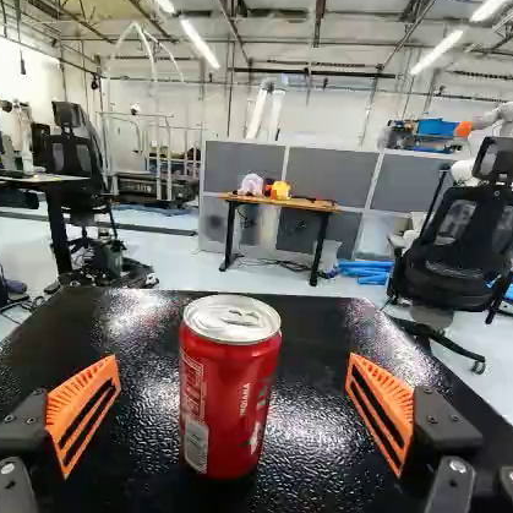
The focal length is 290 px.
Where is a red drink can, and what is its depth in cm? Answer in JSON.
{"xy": [229, 386], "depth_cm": 16.0}
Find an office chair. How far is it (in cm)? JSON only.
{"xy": [463, 245], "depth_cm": 143.3}
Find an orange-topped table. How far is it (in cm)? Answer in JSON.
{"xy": [278, 200], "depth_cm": 257.7}
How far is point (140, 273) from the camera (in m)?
2.265
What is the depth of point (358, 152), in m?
2.612
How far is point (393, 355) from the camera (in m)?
0.343
